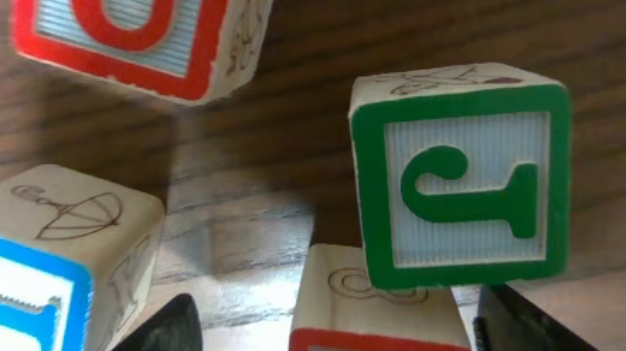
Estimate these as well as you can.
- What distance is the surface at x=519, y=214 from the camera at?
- The distance between the lens and the surface at x=519, y=214 is 6.6 cm.
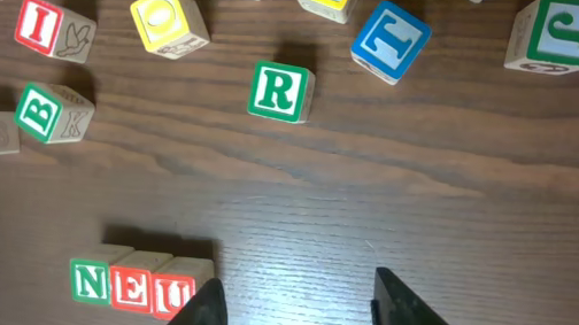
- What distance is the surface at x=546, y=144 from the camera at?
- The distance between the lens and the surface at x=546, y=144 is 20.6 cm.
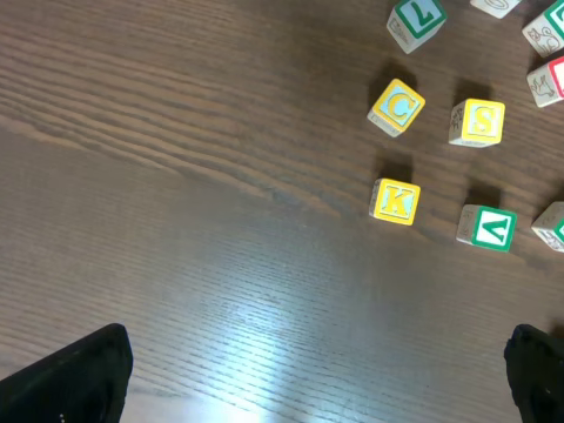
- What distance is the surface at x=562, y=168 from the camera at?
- The distance between the lens and the surface at x=562, y=168 is 29.5 cm.
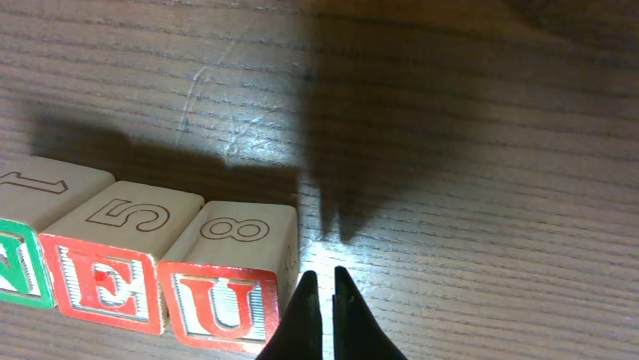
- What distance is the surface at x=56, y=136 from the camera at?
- The distance between the lens and the surface at x=56, y=136 is 10.1 cm.
